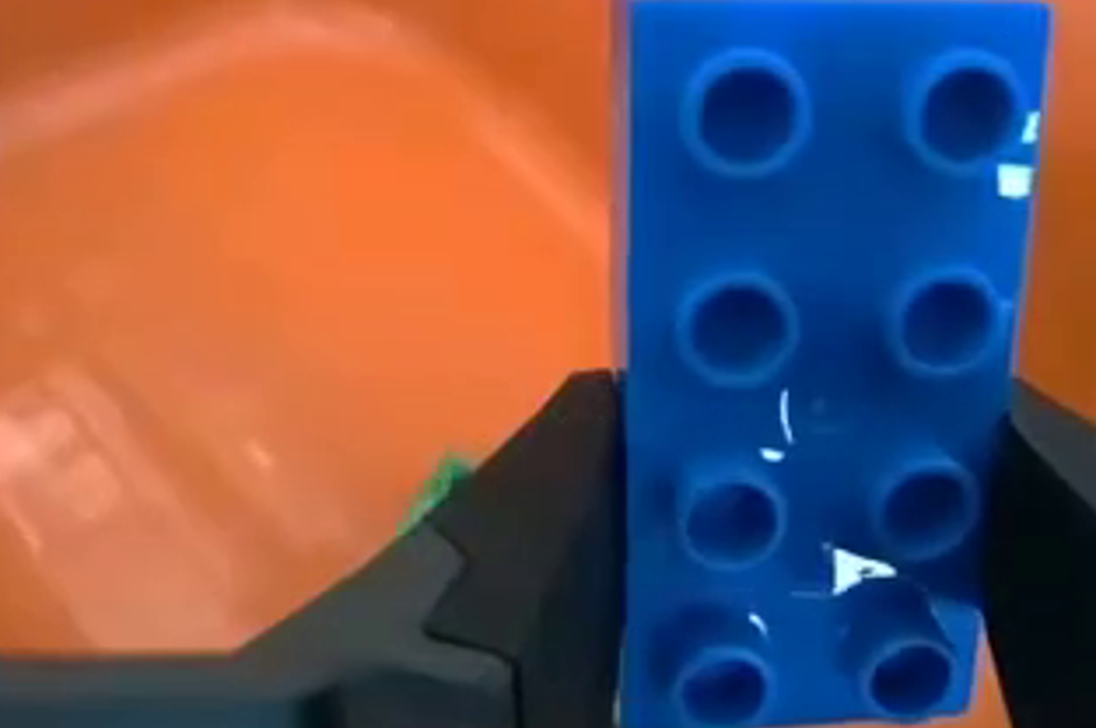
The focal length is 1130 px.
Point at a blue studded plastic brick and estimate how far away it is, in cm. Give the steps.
Position in the image: (835, 110)
Edges: (625, 364), (1010, 364)
Apparent size = 1010 - 625 = 385 px
Physical size: about 3.2 cm
Depth = focal length * physical size / apparent size = 1130 * 3.2 / 385 = 9.4 cm
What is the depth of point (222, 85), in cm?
26.4
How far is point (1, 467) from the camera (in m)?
0.20
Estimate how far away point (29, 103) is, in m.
0.24
